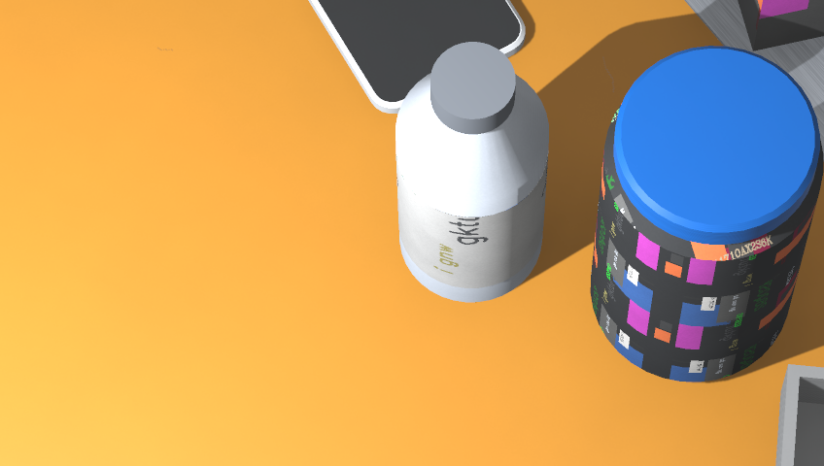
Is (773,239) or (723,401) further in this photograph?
(723,401)

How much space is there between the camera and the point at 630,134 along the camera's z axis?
115.2 cm

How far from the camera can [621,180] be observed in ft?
3.792

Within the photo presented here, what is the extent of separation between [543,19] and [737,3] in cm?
7.8

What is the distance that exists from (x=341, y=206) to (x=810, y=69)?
19.5 centimetres

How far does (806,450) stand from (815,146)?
15.7 centimetres

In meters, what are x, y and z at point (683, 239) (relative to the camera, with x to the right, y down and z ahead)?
(0.094, 0.002, 1.154)

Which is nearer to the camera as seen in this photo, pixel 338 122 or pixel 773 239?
pixel 773 239

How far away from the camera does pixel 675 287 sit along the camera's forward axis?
1.185 m

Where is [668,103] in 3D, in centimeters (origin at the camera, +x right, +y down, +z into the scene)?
(8.9, -4.5, 115.6)

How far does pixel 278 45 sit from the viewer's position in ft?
4.371

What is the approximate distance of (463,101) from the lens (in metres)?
1.165

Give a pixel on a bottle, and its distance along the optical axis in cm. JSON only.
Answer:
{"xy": [471, 175], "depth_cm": 119.0}

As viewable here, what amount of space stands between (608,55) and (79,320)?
0.236m

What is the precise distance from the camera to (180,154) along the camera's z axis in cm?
131.5

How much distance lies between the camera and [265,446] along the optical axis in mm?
1268

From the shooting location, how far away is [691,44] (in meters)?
1.331
